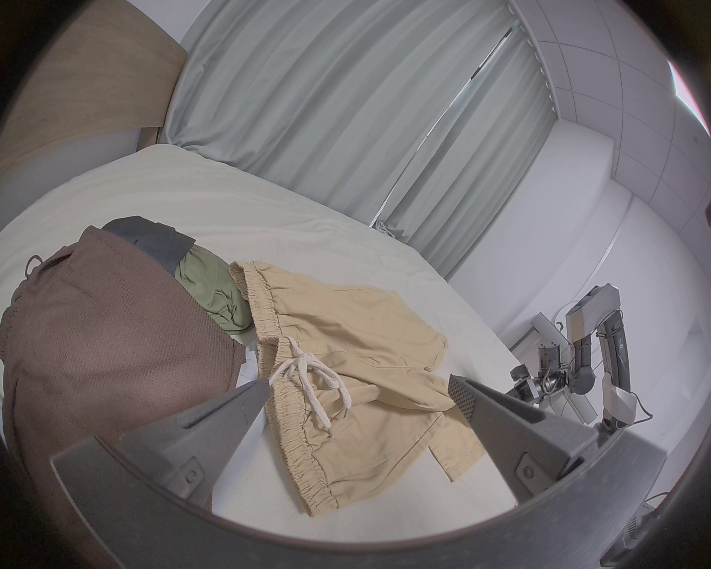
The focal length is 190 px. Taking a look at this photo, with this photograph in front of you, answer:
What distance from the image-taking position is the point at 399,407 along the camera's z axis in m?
0.26

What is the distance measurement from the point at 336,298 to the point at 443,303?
0.64m

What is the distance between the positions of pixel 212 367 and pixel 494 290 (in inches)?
96.60

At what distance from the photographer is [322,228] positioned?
72.7cm

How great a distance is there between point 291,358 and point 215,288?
13.3 cm

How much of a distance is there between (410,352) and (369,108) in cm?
122.7

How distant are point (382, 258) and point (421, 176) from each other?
0.89 metres

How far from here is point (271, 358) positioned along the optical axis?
19.7 cm

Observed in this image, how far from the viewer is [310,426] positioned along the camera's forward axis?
16.5 cm

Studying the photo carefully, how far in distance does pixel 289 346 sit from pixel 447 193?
175.5 cm

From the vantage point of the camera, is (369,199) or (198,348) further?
(369,199)

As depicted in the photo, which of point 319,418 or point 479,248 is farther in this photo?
point 479,248

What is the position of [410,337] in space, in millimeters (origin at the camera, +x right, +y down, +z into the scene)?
(131, 124, 435)

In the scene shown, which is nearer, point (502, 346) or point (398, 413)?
point (398, 413)

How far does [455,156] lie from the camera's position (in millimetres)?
1180

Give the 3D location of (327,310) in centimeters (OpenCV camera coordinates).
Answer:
(-3.9, 3.5, 26.2)

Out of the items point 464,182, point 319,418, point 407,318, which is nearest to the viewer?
point 319,418

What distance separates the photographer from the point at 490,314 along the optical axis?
1.93m

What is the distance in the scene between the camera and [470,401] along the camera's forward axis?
7.5 cm

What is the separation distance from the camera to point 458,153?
1.17 m

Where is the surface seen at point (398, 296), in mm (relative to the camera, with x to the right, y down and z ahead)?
(136, 36, 594)

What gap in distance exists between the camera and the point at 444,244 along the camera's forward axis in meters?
1.79

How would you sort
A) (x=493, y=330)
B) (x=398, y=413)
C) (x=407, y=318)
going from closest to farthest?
(x=398, y=413) → (x=407, y=318) → (x=493, y=330)
